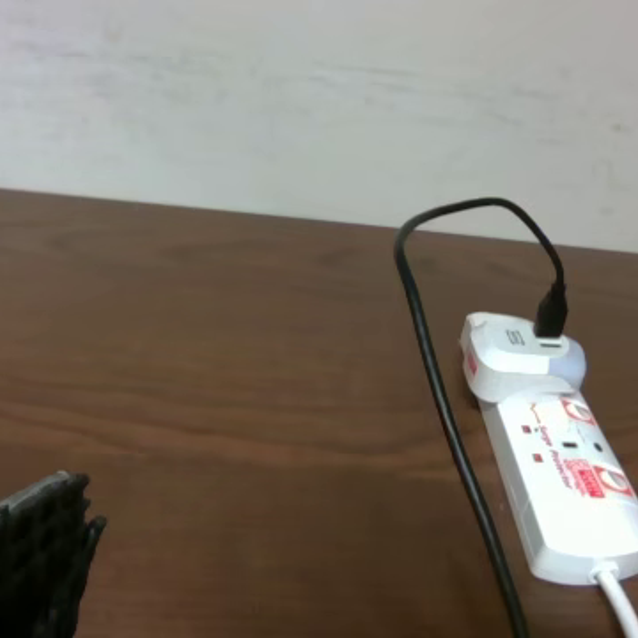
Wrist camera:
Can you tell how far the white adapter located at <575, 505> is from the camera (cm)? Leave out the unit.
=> 27.5
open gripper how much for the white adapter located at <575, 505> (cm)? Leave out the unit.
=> 5.9
